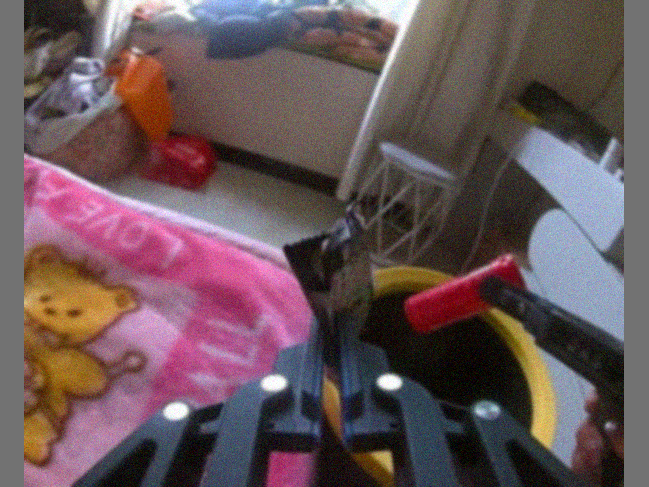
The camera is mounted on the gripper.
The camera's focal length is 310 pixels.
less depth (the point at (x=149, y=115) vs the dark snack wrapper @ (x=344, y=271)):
the dark snack wrapper @ (x=344, y=271)
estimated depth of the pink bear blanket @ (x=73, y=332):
0.192m
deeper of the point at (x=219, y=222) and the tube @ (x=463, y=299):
the point at (x=219, y=222)
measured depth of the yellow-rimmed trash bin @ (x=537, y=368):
0.282m
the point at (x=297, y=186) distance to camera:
1.566m
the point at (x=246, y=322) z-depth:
0.265m
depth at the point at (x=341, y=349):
0.095m
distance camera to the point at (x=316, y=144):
1.453m
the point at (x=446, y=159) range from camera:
1.170m
